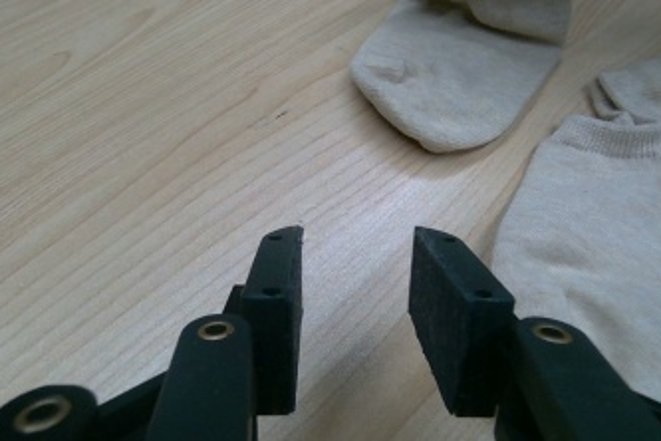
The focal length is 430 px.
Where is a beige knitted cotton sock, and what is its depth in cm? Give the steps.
Pixel: (447, 72)
Edge pixels: (352, 76), (546, 76)
Size in pixels = 546 - 352 = 194 px
Real size ≈ 8.7 cm
Depth = focal length * real size / size in pixels = 430 * 8.7 / 194 = 19.3 cm
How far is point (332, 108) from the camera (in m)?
0.19
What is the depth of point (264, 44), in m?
0.21
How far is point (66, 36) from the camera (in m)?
0.23
